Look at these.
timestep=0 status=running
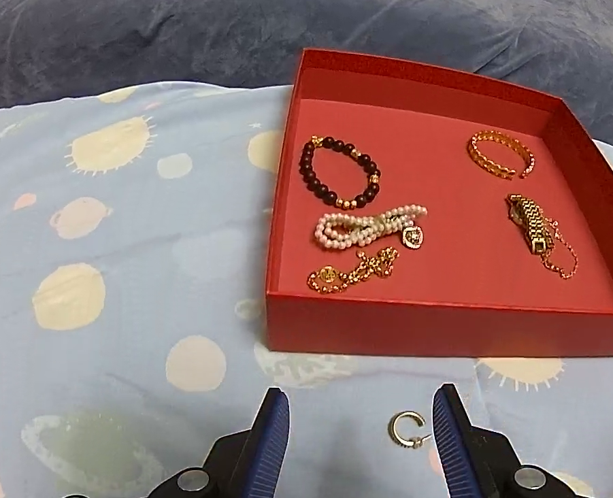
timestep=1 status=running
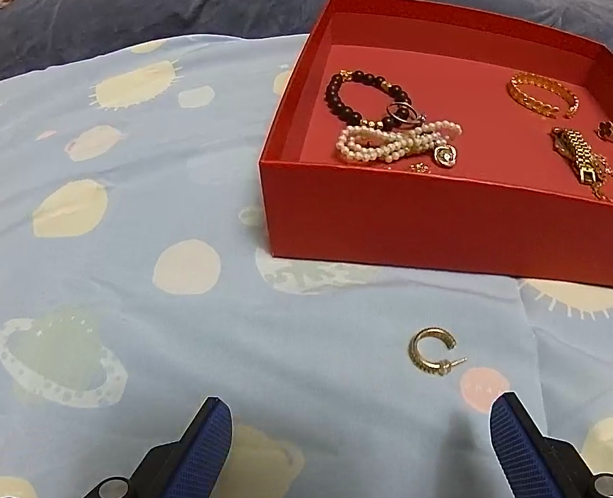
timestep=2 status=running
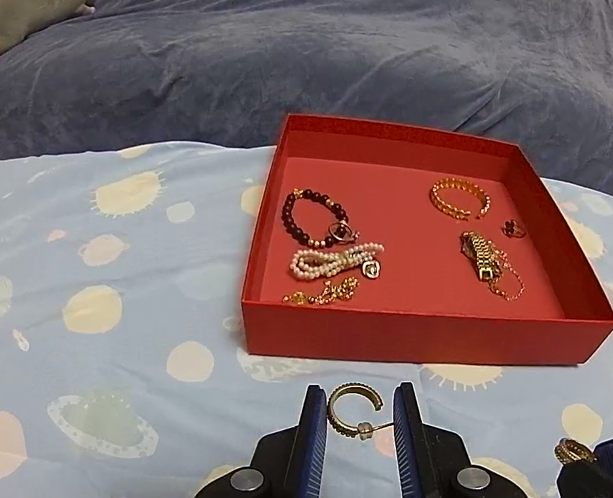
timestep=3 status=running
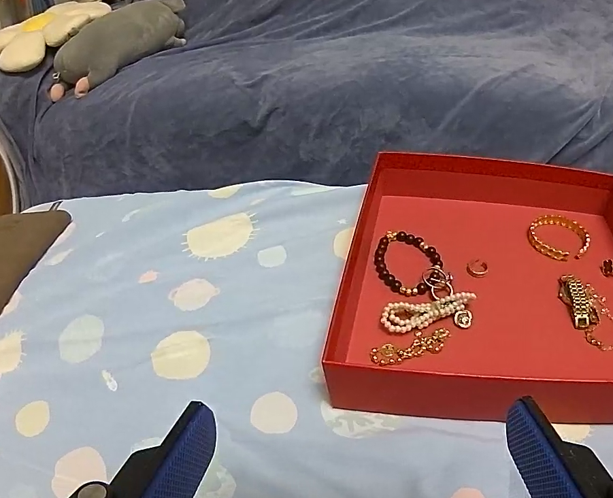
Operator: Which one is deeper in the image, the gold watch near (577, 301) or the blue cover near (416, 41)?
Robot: blue cover
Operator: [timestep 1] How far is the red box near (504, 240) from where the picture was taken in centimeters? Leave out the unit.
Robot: 15.1
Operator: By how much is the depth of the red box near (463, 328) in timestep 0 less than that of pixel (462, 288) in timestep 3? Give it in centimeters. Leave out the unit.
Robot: 12.6
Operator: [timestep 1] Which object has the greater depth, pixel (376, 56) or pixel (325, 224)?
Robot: pixel (376, 56)
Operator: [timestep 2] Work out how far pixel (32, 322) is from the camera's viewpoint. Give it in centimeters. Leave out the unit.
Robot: 25.3
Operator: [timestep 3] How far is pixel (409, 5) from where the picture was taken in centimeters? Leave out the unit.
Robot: 98.2
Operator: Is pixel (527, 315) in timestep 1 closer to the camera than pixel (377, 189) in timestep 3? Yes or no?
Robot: yes
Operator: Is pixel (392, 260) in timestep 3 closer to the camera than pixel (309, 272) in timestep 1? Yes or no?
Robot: no
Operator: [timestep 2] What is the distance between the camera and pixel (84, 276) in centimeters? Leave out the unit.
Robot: 28.8
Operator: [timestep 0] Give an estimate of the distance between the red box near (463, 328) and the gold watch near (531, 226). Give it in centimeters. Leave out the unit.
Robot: 12.7
